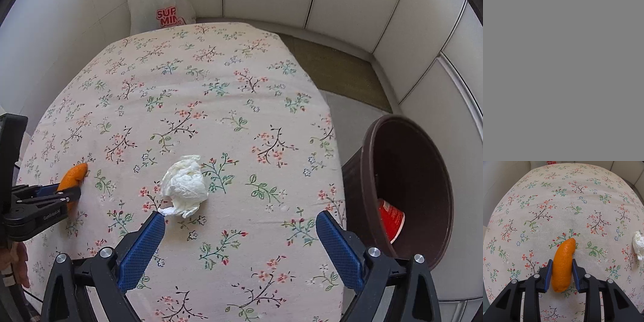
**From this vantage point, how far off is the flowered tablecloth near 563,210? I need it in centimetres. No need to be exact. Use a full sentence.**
As far as I can tell, the flowered tablecloth near 563,210 is 15 cm from the camera.

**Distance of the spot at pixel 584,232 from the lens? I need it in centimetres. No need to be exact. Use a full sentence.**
Measured from the camera, the spot at pixel 584,232 is 13 cm away.

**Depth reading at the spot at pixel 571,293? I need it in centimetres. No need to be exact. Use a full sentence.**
The distance from the camera to the spot at pixel 571,293 is 11 cm.

